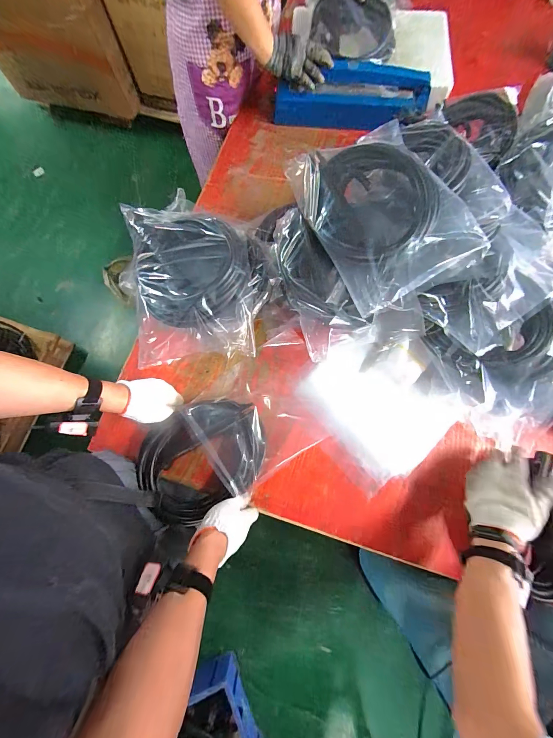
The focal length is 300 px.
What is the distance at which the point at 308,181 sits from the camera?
0.591m

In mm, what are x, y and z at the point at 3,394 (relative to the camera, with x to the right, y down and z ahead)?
(-359, 34, 399)

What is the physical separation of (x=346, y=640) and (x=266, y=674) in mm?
359

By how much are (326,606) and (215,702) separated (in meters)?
0.565

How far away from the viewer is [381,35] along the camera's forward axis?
31.38 inches

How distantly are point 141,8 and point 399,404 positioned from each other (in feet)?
5.841

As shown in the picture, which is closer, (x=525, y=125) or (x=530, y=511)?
(x=530, y=511)

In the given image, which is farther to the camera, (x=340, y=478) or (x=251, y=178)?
(x=251, y=178)

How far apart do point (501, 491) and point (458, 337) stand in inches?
10.40

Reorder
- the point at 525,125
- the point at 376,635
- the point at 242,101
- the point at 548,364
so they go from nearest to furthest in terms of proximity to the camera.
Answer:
the point at 548,364
the point at 525,125
the point at 242,101
the point at 376,635

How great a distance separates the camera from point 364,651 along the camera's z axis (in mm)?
1285

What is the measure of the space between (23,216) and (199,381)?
1.790m

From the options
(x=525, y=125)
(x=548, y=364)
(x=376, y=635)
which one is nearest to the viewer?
(x=548, y=364)

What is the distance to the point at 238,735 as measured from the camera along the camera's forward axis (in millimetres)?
1108

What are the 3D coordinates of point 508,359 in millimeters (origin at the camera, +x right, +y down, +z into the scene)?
(415, -16, 544)

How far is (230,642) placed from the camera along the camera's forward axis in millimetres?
1204

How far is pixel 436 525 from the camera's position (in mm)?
583

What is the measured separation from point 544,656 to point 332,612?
1028 mm

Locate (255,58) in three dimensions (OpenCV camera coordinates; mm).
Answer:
(-49, -729, 715)

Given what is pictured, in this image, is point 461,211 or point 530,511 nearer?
point 530,511

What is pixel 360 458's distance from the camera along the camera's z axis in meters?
0.631

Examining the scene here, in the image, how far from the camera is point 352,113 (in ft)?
2.683

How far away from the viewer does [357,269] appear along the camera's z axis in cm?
56.4
